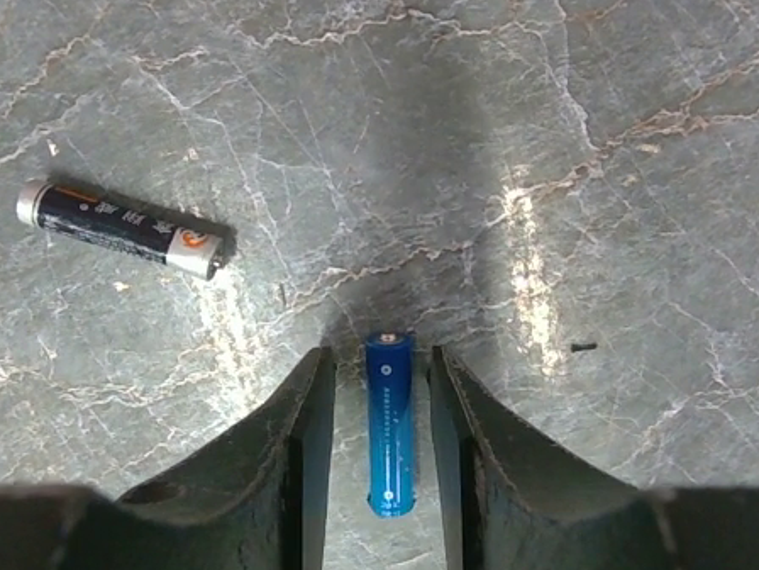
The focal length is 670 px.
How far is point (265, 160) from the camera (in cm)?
14.2
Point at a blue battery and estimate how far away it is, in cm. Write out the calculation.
Location: (390, 424)
Edge pixels: (390, 334), (392, 516)
Span in pixels = √((392 − 390)² + (516 − 334)²) = 182 px
Physical span ≈ 4.3 cm
Depth = focal length × physical span / span in pixels = 670 × 4.3 / 182 = 15.8 cm
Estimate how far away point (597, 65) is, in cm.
13.5
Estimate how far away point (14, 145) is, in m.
0.143
